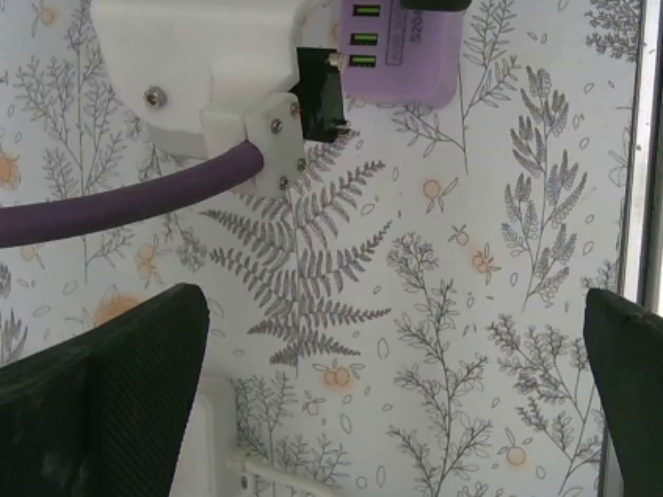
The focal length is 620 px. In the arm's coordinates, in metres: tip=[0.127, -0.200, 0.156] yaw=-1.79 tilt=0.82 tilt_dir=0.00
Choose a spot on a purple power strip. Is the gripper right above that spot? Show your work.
Purple power strip: pixel (402, 52)
Going straight down, the gripper lands at: (467, 238)
Offset right in the picture ≈ -0.025 m
Offset up in the picture ≈ 0.083 m
Picture right, in the arm's axes = (cos(yaw), sin(yaw)) = (cos(-1.79), sin(-1.79)) = (-0.217, -0.976)
Picture up, in the arm's axes = (-sin(yaw), cos(yaw)) = (0.976, -0.217)
Move = offset right × picture right + offset up × picture up = -0.025 × (-0.217, -0.976) + 0.083 × (0.976, -0.217) = (0.086, 0.006) m
Goal = tip + move = (0.127, -0.200) + (0.086, 0.006) = (0.213, -0.194) m
Distance to move = √(0.086² + 0.006²) = 0.086 m
Lined up (within 0.02 m)? 0.086 ≥ 0.02, so no
